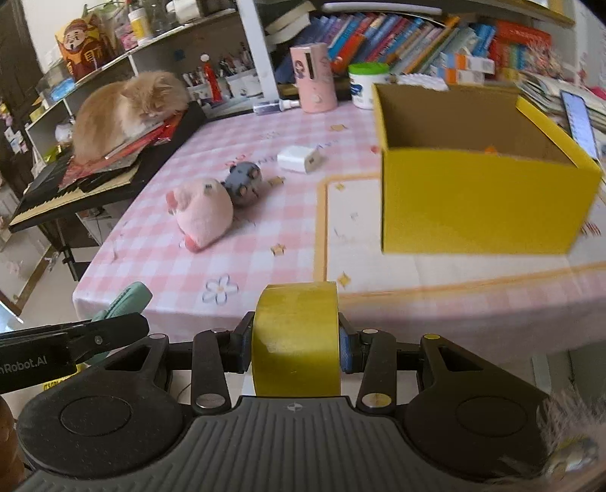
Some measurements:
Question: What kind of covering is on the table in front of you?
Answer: The table has a pink and white checked tablecloth with a few flowers and stars on it.

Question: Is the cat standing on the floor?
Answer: No, it's up on a keyboard.

Question: For the log: distance between the pink checked desk at pixel <265, 265> and the open yellow cardboard box at pixel <478, 204>?
Answer: Roughly 22.4 centimetres

Question: the depth at point <150, 149>?
Answer: Roughly 58.7 centimetres

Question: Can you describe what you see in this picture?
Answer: Your gripper is holding a yellow object in front of a checked table with plush toys and an open yellow box, while a cat rests on a keyboard to the left and shelves of books stand behind.

